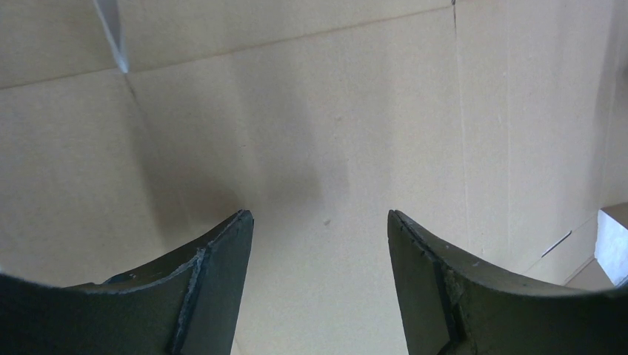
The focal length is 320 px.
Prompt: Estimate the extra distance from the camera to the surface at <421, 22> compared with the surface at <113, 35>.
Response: 7.1 centimetres.

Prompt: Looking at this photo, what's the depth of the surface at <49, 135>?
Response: 11.1 centimetres.

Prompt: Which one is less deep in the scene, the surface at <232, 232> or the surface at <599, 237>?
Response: The surface at <232, 232>.

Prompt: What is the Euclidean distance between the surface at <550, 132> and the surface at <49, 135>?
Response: 35.2 centimetres.

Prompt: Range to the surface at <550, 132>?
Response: 28.6 centimetres.

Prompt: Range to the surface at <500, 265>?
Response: 29.0 centimetres.

